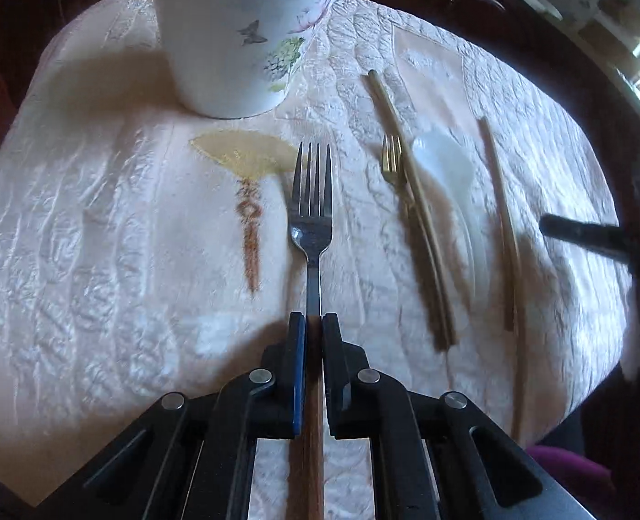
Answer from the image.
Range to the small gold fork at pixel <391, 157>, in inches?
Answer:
Estimated at 7.2in.
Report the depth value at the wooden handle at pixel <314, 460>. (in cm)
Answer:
Roughly 10.1cm.
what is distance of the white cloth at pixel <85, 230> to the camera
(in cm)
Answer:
The depth is 10.8cm.
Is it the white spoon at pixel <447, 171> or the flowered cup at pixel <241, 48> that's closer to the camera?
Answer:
That would be the flowered cup.
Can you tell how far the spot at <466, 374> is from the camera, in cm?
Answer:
It's roughly 13.7cm from the lens.
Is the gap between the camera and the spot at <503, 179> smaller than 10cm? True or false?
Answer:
false
